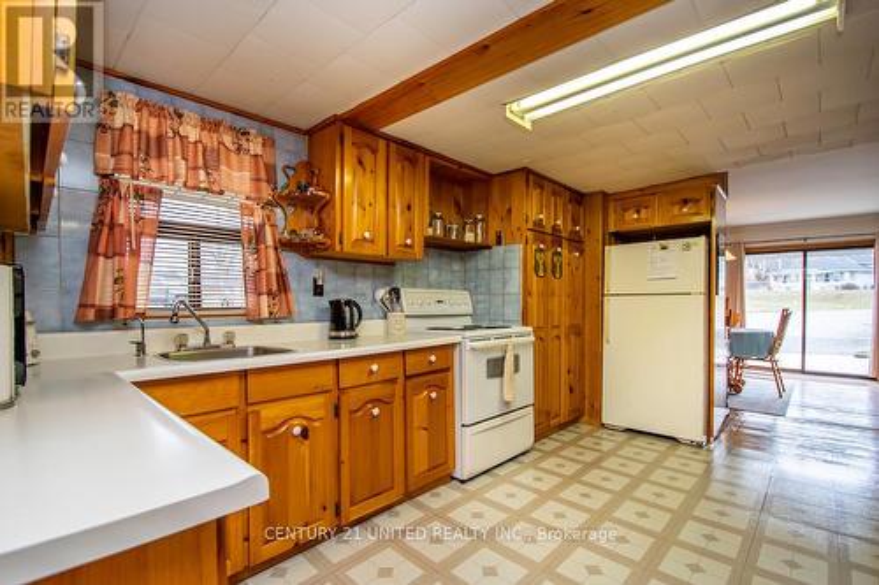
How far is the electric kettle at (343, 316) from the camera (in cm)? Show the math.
Edges: (345, 298), (345, 339)
Physical size ≈ 24.6 cm
Size in the image = 339 - 298 = 41 px
Focal length ≈ 420 px
Depth = focal length * physical size / size in the image = 420 * 24.6 / 41 = 252.0 cm
